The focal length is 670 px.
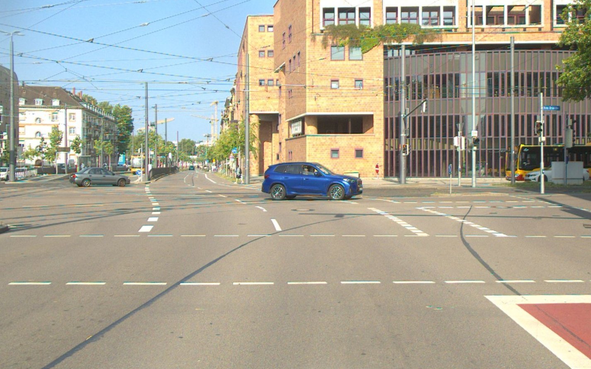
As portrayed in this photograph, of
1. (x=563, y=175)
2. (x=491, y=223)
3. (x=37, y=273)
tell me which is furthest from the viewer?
(x=563, y=175)

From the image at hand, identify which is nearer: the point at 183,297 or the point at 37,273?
the point at 183,297

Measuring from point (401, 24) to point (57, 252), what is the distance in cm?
5841

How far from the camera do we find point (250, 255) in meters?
11.4

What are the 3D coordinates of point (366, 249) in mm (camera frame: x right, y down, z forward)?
(1302, 1138, 12294)

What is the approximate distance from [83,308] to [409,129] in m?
59.9

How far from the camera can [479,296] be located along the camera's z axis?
7836mm

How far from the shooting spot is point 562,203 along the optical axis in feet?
83.2

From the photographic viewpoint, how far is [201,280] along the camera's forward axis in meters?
8.97

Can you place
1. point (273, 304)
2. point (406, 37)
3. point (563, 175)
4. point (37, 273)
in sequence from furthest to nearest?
point (406, 37) > point (563, 175) > point (37, 273) > point (273, 304)

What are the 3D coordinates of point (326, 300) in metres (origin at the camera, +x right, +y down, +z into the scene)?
(0.35, 1.26, 7.63)

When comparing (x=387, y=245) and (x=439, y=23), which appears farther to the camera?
(x=439, y=23)

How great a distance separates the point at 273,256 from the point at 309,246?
1617 millimetres

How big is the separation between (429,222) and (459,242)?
4.66 meters

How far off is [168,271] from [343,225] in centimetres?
802

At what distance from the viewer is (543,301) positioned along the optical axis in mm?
7584

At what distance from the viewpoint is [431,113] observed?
211 ft

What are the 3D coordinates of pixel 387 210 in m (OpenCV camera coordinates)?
(3.07, 0.83, 22.14)

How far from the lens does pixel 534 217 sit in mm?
19942

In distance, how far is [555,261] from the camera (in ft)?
35.4

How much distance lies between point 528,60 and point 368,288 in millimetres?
58783

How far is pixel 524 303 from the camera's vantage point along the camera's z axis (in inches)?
290

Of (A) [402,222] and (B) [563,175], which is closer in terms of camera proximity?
(A) [402,222]
